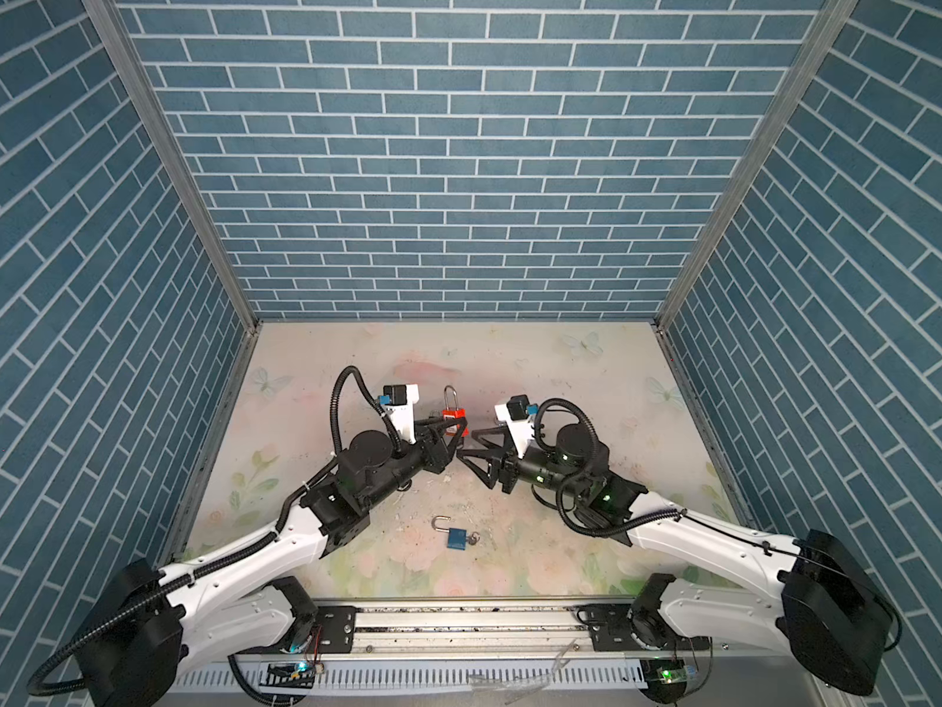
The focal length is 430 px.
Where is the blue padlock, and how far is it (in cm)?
(457, 538), 84.2 cm
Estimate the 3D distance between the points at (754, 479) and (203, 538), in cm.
114.8
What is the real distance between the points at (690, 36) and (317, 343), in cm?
103.1
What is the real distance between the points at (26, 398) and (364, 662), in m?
0.64
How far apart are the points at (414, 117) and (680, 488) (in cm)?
93.9
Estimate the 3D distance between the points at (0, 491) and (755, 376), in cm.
128.3
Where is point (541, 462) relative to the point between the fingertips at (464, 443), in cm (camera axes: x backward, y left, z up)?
7.1, -11.5, -1.6
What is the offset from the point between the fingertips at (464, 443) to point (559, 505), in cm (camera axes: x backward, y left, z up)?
10.4, -13.3, -7.1
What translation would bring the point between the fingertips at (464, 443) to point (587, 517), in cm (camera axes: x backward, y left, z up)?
13.4, -16.5, -7.9
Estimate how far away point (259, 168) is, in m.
0.93
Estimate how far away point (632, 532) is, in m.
0.57
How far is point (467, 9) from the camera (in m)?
0.72
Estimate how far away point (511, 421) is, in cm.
66.8
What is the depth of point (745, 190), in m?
0.95
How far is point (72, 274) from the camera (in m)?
0.66
